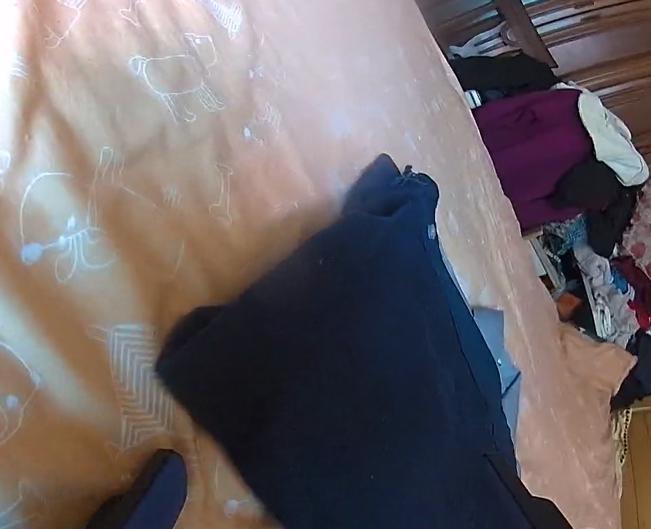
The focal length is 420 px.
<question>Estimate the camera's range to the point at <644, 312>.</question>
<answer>143.8 cm</answer>
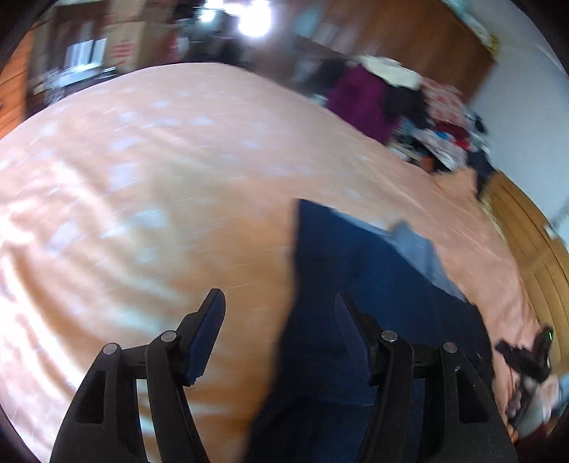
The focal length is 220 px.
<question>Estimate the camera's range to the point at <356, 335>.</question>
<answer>8.1 cm</answer>
